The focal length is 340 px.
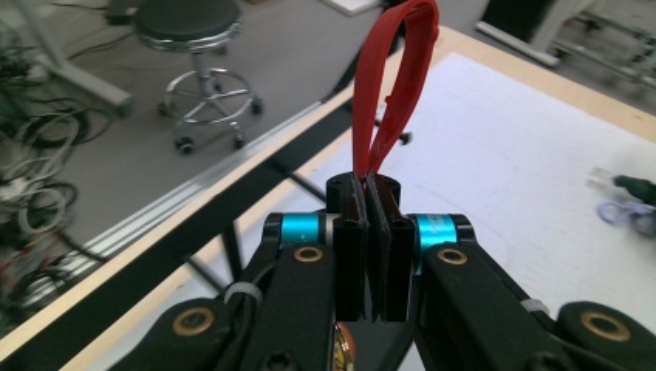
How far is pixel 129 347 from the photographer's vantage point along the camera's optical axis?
0.291 meters

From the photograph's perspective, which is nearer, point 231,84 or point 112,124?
point 112,124

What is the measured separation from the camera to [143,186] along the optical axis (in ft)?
3.762

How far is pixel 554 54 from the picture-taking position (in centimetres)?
190.5

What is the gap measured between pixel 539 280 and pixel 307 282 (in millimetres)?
383

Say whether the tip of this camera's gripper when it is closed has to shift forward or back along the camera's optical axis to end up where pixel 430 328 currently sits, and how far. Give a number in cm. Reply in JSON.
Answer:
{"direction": "back", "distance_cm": 4.1}

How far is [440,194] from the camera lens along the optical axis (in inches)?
16.42

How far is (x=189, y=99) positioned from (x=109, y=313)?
141.8 centimetres

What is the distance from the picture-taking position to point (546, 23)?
5.801ft

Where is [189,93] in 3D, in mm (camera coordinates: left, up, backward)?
(529, 352, -1276)

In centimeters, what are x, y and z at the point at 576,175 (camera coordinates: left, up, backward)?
(-34.0, 1.4, -45.6)

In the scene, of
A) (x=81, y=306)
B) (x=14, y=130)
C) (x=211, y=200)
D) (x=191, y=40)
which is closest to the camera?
(x=81, y=306)

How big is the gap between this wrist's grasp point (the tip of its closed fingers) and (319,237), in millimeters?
32

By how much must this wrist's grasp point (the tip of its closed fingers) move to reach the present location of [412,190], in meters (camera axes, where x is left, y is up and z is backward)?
(-0.095, 0.001, -0.303)

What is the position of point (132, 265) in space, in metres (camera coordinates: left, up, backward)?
(0.080, -0.032, -0.135)

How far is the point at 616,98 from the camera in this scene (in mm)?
1715

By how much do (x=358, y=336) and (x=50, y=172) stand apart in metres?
1.297

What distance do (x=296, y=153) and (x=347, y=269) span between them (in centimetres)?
11.8

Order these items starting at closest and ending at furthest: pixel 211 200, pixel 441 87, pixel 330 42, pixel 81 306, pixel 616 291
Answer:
pixel 81 306, pixel 211 200, pixel 616 291, pixel 441 87, pixel 330 42

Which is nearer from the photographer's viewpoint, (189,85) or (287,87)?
(189,85)

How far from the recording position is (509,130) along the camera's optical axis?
50.2 centimetres

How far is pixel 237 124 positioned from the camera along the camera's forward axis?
4.270ft

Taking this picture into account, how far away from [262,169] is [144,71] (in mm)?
1654

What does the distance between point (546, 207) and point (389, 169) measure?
0.202 m

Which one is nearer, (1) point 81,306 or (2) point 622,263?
(1) point 81,306

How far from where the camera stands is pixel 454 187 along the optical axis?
42.6 cm

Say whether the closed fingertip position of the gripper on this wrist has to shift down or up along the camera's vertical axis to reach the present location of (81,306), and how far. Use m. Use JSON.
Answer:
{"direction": "down", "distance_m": 0.038}
